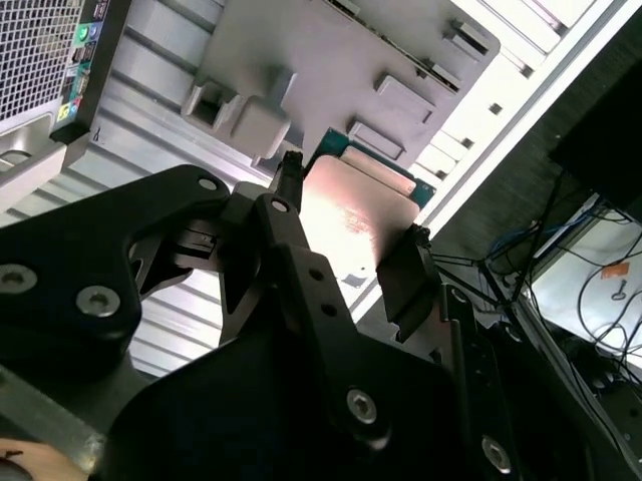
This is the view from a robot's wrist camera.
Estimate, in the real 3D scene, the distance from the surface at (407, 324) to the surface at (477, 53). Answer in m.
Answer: 0.281
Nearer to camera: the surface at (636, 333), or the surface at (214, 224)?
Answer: surface at (214, 224)
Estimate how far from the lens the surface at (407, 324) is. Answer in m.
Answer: 0.128
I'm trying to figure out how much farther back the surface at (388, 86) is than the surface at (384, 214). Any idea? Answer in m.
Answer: 0.205
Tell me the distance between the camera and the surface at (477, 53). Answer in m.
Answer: 0.321
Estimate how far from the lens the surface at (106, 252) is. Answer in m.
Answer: 0.072
